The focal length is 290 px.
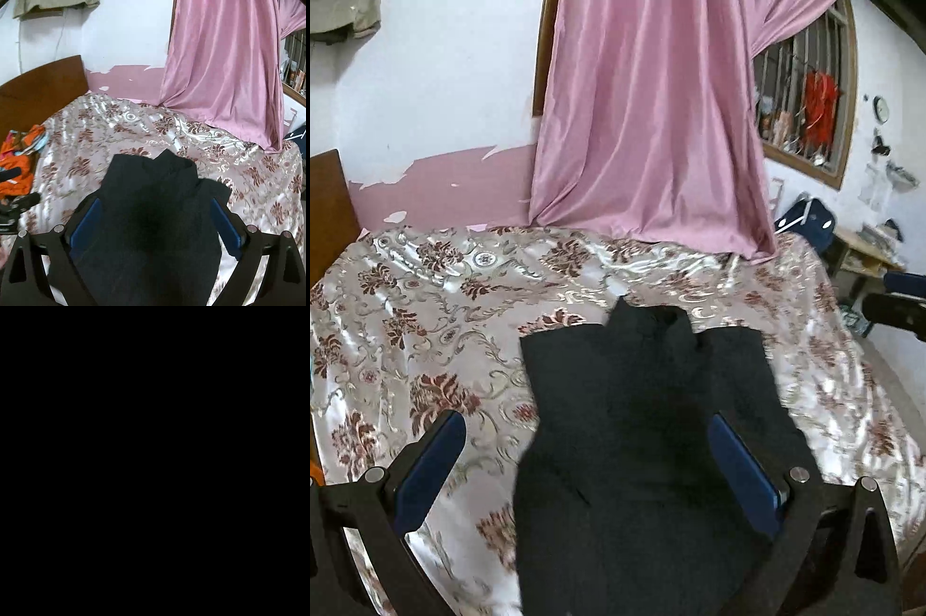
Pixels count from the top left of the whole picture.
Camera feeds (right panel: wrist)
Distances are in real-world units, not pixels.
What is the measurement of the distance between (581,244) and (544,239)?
0.438 feet

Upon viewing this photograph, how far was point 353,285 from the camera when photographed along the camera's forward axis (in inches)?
25.97

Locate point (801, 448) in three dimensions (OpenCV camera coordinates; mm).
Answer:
(342, 242, 410)

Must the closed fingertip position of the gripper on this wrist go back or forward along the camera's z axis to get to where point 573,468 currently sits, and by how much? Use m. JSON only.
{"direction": "forward", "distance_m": 0.206}

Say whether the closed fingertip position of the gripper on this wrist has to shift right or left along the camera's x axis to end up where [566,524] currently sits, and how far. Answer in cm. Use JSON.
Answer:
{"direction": "left", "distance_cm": 4.1}

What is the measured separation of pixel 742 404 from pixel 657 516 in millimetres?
267

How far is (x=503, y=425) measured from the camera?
0.38m

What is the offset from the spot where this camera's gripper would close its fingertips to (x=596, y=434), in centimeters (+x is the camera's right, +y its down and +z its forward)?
(-1.3, 13.1, 25.2)

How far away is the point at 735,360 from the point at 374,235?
4.220 ft

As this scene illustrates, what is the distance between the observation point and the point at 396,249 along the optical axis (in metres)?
0.81

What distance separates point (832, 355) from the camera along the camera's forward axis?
810 millimetres

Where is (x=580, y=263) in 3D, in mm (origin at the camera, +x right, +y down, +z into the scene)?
(-110, -134, 859)

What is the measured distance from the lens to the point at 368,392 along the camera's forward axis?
437 mm

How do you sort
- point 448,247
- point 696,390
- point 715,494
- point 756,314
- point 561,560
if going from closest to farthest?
point 561,560 < point 715,494 < point 696,390 < point 756,314 < point 448,247

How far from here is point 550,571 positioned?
8.61 inches

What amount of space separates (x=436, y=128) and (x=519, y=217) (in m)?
0.54

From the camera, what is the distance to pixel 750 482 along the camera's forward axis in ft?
0.23

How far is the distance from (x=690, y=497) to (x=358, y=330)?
2.812ft

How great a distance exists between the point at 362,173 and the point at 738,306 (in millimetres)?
1518

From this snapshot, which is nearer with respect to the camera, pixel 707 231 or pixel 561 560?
pixel 561 560

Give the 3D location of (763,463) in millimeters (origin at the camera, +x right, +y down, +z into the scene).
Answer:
(45, 45, 71)

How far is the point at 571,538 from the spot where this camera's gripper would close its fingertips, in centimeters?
26.5

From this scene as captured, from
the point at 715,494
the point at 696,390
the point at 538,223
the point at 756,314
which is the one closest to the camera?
the point at 715,494

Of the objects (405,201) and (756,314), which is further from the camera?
(405,201)

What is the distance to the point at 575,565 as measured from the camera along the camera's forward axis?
233 millimetres

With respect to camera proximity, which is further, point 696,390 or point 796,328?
point 796,328

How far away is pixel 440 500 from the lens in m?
0.27
